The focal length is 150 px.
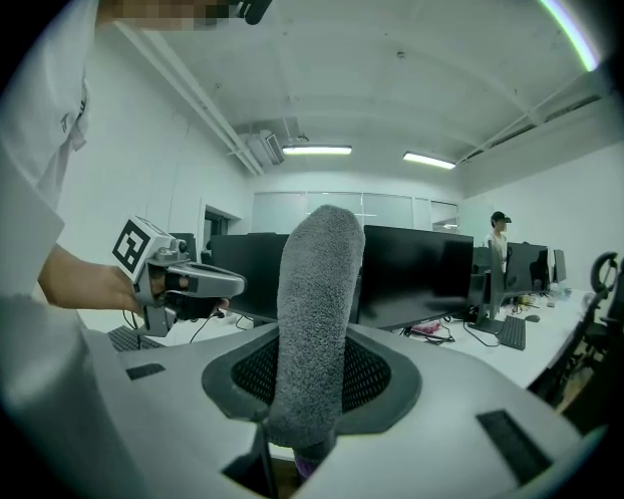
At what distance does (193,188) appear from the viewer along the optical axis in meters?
1.685

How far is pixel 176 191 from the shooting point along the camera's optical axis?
1408 millimetres

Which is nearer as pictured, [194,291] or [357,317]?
[194,291]

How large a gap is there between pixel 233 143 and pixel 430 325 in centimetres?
321.4

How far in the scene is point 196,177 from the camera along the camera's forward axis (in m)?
1.710

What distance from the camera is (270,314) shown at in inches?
20.43

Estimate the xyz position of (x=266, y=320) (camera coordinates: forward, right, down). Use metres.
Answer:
(0.522, -0.169, 0.265)

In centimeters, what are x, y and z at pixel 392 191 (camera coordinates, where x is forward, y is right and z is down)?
(304.9, 181.2, -130.5)

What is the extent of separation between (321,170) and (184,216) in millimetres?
2737

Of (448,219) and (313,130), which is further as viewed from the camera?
(448,219)

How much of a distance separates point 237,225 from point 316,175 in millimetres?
2076

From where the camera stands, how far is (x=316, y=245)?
98 mm

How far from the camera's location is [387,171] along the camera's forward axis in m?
3.039

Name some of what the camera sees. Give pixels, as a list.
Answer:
- cloth [316, 313]

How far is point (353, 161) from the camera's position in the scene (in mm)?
3064

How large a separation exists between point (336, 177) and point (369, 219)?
116.3 cm

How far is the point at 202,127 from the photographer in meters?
1.571

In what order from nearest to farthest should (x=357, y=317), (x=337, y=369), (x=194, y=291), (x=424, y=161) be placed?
1. (x=337, y=369)
2. (x=194, y=291)
3. (x=357, y=317)
4. (x=424, y=161)
